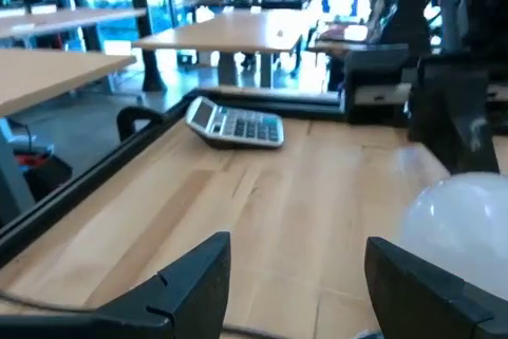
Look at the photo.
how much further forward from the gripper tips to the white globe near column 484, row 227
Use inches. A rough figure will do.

Roughly 1 in

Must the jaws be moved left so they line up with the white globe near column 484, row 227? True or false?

False

